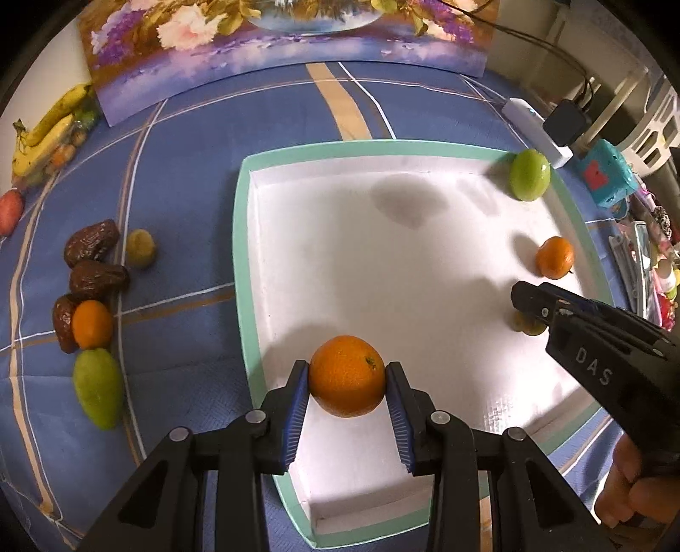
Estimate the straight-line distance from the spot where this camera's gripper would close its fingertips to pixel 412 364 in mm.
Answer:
41

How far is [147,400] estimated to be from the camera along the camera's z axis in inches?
4.78

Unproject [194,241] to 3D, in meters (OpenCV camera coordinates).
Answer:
(-0.101, -0.038, 0.153)

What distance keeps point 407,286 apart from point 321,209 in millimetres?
75

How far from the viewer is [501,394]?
0.462 feet

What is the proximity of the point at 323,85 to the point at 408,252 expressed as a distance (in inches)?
8.44

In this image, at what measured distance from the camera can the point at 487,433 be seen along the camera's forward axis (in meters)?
0.068

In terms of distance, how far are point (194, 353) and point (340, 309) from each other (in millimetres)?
91

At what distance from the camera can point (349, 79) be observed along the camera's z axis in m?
0.221

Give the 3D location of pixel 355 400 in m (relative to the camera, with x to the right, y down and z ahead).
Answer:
(0.005, 0.041, 0.099)

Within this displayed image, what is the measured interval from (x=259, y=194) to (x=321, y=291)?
8.3 cm

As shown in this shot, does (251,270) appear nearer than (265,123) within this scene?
Yes

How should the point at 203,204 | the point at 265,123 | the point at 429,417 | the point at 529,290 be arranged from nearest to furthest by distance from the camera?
the point at 429,417, the point at 529,290, the point at 203,204, the point at 265,123

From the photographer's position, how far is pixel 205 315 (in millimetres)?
141

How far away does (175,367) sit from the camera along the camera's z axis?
0.427 ft

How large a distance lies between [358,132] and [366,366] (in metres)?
0.187

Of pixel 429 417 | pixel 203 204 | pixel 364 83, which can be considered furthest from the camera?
pixel 364 83

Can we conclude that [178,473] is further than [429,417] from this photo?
No

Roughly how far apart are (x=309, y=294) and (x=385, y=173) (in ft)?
0.363

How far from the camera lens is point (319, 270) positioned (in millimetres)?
153

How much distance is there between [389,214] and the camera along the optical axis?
0.169 m

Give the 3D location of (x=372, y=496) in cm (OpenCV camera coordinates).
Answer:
(1.7, 11.5, 11.9)

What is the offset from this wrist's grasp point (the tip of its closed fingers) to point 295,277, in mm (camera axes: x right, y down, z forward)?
(-28, -46, 20)

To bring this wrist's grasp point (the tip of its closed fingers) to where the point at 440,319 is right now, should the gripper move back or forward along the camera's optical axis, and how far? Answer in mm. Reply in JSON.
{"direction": "forward", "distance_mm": 21}

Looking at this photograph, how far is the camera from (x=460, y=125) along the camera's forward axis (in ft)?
0.700

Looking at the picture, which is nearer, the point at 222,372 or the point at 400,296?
the point at 222,372

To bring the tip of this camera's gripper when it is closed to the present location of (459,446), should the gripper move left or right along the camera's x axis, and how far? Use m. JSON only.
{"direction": "right", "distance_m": 0.033}
